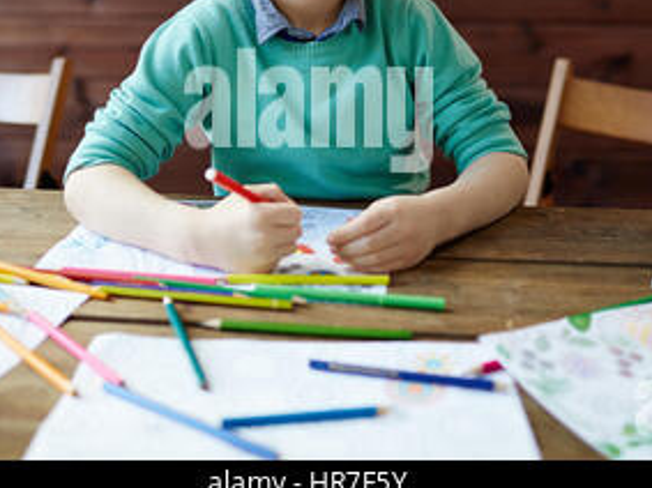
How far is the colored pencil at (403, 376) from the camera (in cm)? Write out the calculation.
Opposite edges: (308, 366), (498, 385)
True size parallel to the image plane ≈ 13.0 cm
Apparent size = √((498 − 308)² + (385 − 366)²) = 191 px
Focal length ≈ 790 px
Depth = focal length × true size ÷ apparent size = 790 × 13.0 ÷ 191 = 53.8 cm
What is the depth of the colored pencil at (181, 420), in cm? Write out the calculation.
Opposite edges: (103, 384), (278, 459)
True size parallel to the image plane ≈ 11.7 cm
Apparent size = √((278 − 103)² + (459 − 384)²) = 190 px
Depth = focal length × true size ÷ apparent size = 790 × 11.7 ÷ 190 = 48.6 cm
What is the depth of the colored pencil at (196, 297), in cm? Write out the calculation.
Opposite edges: (99, 290), (293, 306)
True size parallel to the image plane ≈ 15.9 cm
Apparent size = √((293 − 99)² + (306 − 290)²) = 195 px
Depth = focal length × true size ÷ apparent size = 790 × 15.9 ÷ 195 = 64.4 cm
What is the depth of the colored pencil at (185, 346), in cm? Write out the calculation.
Opposite edges: (164, 296), (208, 390)
True size parallel to the image plane ≈ 7.7 cm
Apparent size = √((208 − 164)² + (390 − 296)²) = 104 px
Depth = focal length × true size ÷ apparent size = 790 × 7.7 ÷ 104 = 58.5 cm
